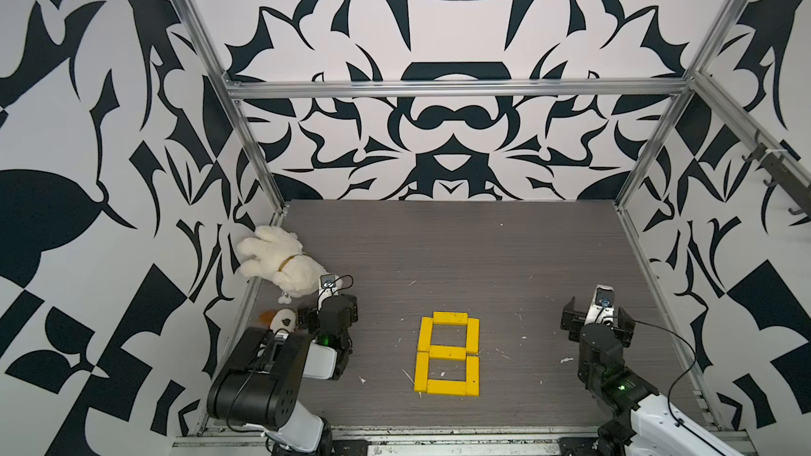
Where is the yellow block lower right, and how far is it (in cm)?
(472, 365), 87.7 cm
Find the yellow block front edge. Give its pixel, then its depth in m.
(437, 387), 0.845 m
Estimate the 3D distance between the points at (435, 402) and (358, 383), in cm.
18.9
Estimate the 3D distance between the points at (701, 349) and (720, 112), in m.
0.575
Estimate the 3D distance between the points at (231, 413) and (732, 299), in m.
1.000
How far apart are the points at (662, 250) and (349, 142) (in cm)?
96.6
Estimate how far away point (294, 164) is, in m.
1.147
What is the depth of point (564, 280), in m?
1.050
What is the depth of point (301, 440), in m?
0.598
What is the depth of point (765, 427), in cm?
75.0
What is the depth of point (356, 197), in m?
1.250
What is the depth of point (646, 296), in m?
1.029
